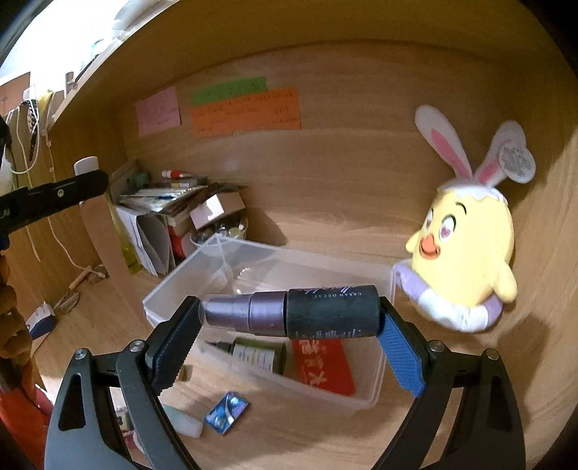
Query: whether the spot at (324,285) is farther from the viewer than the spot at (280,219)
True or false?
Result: False
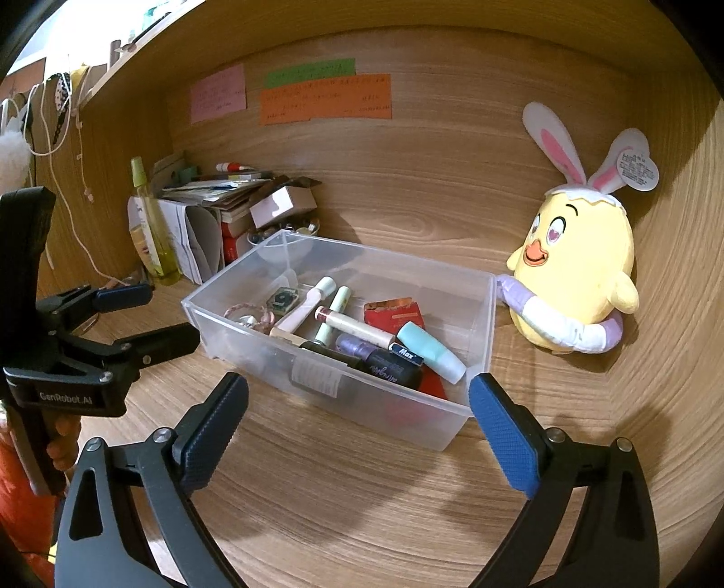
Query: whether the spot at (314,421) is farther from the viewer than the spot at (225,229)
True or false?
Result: False
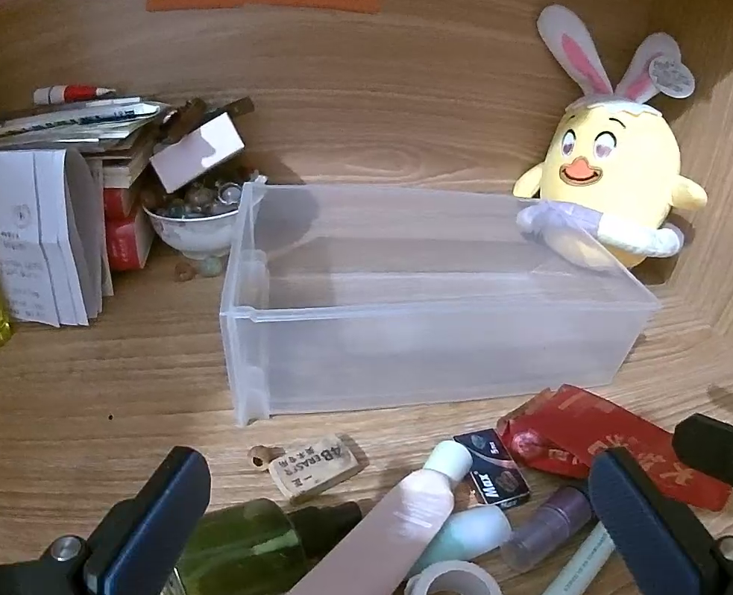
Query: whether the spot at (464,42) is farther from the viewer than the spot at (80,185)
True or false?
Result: True
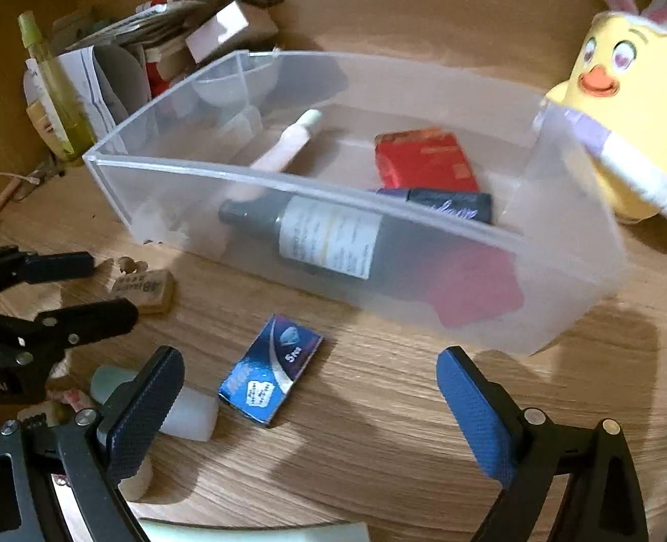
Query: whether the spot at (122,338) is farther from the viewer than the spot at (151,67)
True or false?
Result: False
